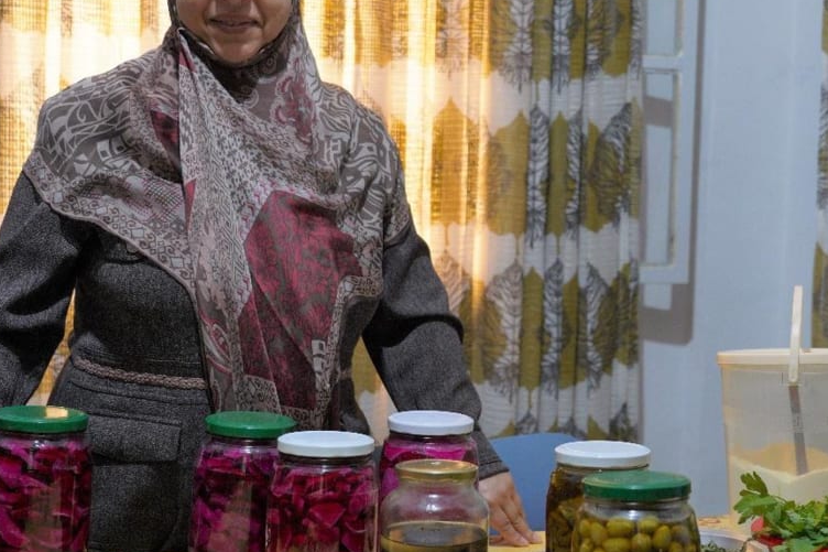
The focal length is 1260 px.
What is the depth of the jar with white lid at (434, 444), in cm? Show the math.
Edge pixels: (379, 456), (477, 456)
Physical size ≈ 9.4 cm
Size in pixels = 477 - 379 = 98 px
Distance = focal length * physical size / size in pixels = 1260 * 9.4 / 98 = 120.9 cm
